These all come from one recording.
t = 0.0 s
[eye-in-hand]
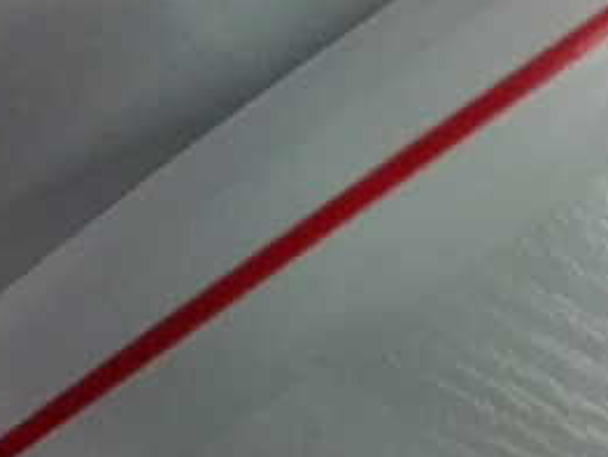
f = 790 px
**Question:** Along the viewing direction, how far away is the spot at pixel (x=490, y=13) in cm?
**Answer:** 7.4 centimeters

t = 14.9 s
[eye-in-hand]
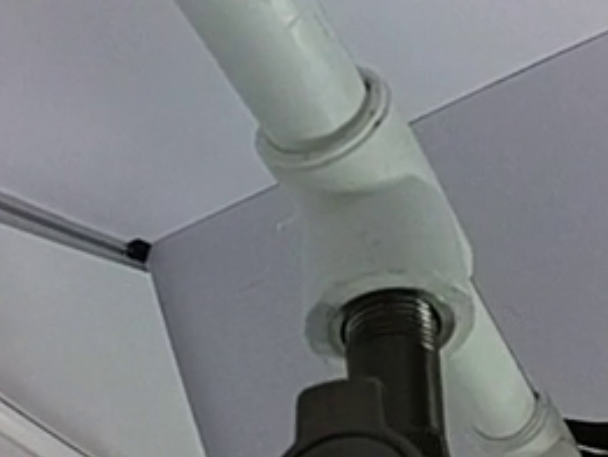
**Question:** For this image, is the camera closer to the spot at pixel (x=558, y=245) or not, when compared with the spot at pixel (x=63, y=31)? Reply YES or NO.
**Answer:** NO

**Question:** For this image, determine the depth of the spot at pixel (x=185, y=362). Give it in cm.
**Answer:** 92.8 centimeters

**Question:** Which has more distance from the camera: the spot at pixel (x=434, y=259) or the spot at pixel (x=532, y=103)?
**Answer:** the spot at pixel (x=532, y=103)

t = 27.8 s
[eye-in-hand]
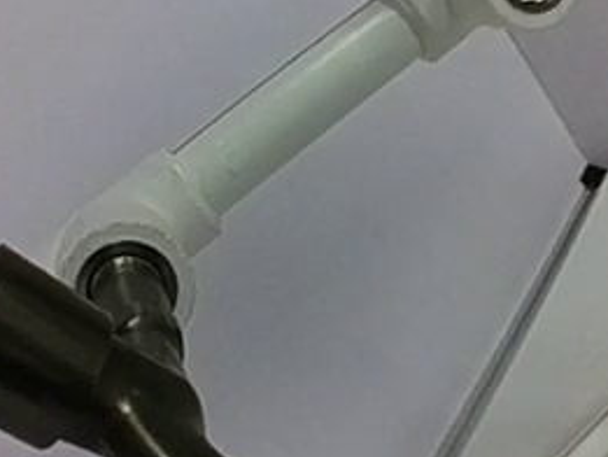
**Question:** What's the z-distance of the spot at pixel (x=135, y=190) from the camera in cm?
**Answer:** 22.8 centimeters

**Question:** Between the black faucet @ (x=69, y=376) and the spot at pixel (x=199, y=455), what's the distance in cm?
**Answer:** 2.6 centimeters

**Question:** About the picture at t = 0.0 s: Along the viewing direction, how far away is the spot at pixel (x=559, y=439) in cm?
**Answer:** 9.1 centimeters

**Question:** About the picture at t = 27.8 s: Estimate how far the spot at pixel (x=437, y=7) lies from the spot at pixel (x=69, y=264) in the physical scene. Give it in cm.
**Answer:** 14.1 centimeters

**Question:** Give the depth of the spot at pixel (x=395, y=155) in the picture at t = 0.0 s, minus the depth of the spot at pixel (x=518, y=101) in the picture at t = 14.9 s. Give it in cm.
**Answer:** -78.4 centimeters

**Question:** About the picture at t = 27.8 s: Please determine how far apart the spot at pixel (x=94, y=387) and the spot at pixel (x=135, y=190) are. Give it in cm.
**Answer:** 10.4 centimeters

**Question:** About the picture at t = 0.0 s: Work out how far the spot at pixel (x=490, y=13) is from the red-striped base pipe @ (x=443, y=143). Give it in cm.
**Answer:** 1.4 centimeters

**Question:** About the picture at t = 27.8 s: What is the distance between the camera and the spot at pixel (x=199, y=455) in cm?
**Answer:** 13.1 centimeters

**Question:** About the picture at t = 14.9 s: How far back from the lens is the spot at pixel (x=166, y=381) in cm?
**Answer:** 85.8 centimeters

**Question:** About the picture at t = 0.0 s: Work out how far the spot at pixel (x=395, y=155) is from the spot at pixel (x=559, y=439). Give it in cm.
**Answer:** 4.3 centimeters

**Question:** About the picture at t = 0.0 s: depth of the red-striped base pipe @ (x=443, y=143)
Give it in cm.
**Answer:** 7.4 centimeters

